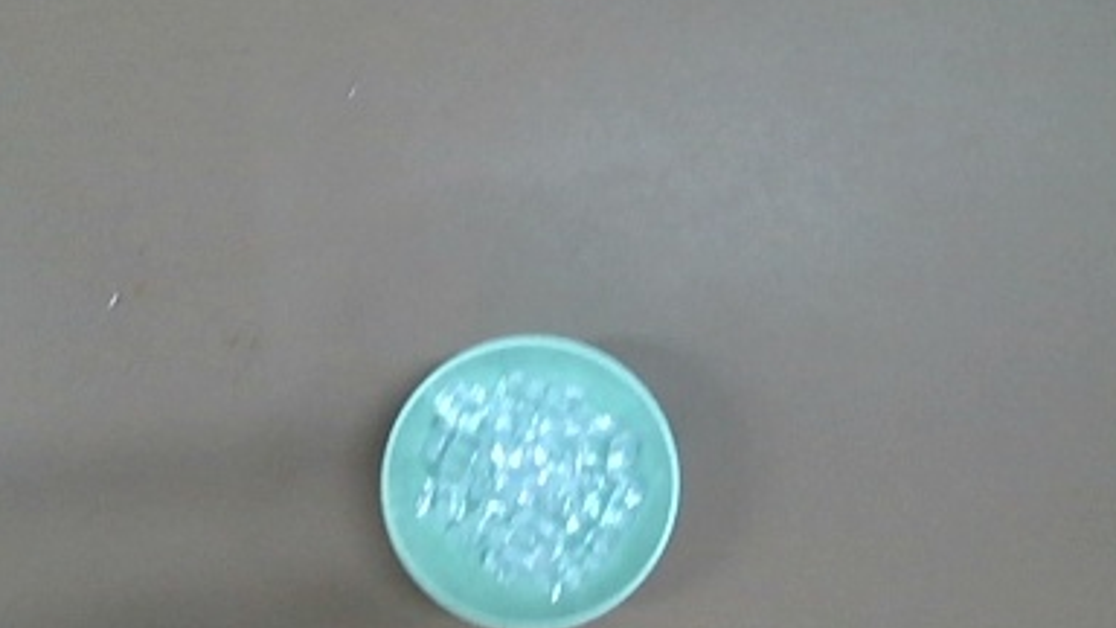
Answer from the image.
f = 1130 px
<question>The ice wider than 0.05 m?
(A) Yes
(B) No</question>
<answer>A</answer>
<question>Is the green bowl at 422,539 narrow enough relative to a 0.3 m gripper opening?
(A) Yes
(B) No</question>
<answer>A</answer>
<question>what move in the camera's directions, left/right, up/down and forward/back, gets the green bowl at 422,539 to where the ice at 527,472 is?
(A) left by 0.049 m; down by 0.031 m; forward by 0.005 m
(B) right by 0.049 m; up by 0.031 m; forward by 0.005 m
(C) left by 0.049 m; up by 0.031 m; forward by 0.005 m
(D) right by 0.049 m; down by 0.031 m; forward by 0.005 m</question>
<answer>B</answer>
